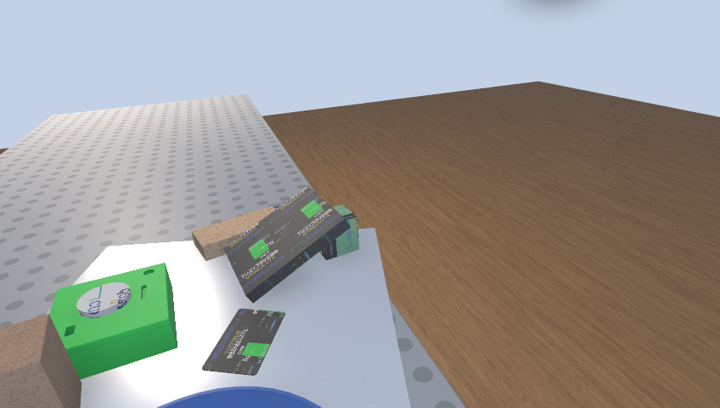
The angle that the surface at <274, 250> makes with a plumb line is 65 degrees.
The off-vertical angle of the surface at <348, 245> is 0 degrees.
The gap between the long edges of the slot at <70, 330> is 0.8 cm.
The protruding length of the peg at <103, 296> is 0.7 cm.
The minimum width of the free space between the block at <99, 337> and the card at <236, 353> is 3.7 cm.
